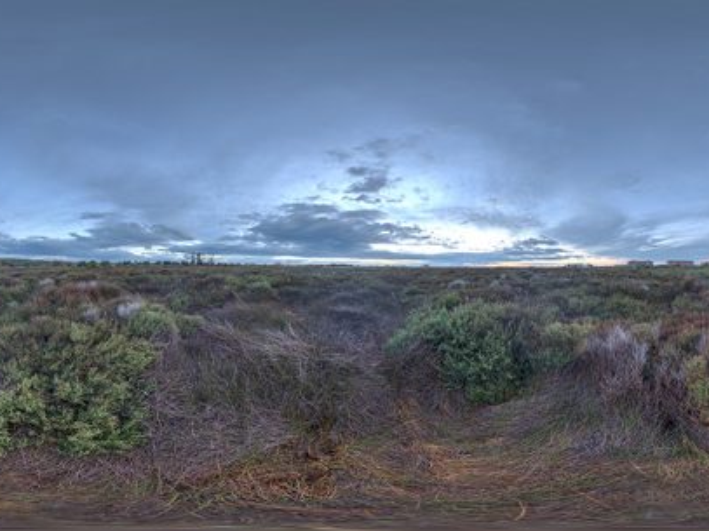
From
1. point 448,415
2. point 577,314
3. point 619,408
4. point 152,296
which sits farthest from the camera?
point 152,296

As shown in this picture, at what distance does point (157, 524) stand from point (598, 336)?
5064mm

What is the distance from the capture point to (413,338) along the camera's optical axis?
8.64 meters

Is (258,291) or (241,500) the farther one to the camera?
(258,291)

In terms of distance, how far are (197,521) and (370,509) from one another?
1.18 metres

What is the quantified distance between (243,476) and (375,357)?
3147 mm

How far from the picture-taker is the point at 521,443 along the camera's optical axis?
21.5 ft

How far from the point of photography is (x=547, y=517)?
4794 mm

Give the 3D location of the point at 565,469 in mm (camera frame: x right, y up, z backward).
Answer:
(1739, -1682, -5827)

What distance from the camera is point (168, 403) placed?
21.8 feet

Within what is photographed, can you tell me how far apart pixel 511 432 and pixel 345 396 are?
1663mm

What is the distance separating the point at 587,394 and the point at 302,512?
3.32 meters

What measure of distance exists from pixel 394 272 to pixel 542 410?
3702 centimetres

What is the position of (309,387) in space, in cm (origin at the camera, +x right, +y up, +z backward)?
(-44, -120, -711)

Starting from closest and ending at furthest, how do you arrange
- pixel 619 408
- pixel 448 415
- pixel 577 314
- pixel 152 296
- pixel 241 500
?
1. pixel 241 500
2. pixel 619 408
3. pixel 448 415
4. pixel 577 314
5. pixel 152 296

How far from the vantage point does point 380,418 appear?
710cm

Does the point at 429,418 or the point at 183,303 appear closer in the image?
the point at 429,418

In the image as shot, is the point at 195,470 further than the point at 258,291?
No

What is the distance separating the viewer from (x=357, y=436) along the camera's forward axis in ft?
21.9

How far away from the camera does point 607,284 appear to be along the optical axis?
22925mm

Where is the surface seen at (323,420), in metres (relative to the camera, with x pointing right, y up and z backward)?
(-0.29, -1.46, -6.79)

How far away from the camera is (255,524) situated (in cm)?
470

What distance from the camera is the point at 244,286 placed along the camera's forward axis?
2291 centimetres
